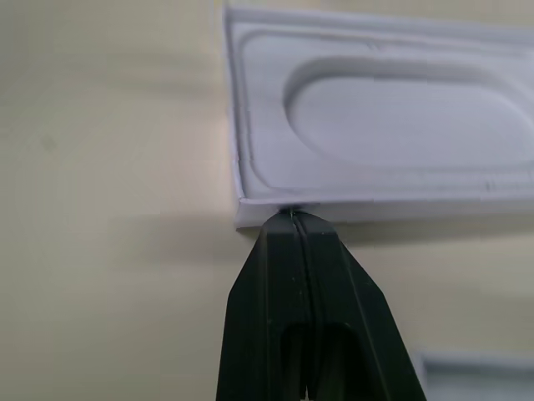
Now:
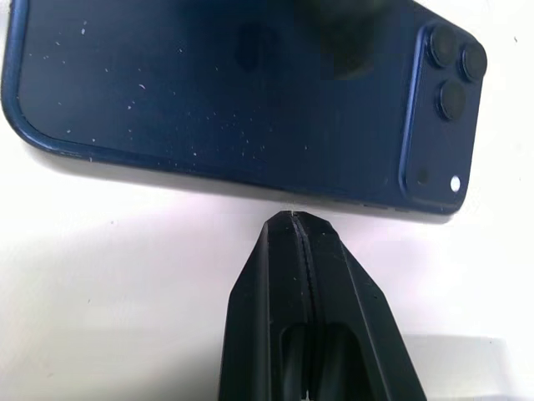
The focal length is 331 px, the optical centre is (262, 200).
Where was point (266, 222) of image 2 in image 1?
on the gripper
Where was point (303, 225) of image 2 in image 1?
on the gripper
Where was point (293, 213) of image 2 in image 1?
on the gripper
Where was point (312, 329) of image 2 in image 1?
on the gripper
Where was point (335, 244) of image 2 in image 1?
on the gripper
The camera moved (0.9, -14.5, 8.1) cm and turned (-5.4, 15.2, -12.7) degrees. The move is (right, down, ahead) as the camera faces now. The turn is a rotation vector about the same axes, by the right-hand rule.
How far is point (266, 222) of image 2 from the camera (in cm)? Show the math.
Match in image 1: it moves with the camera, so can't triangulate
Estimated depth ≈ 8.6 cm
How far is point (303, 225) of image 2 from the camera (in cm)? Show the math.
Match in image 1: it moves with the camera, so can't triangulate
Estimated depth ≈ 7.8 cm
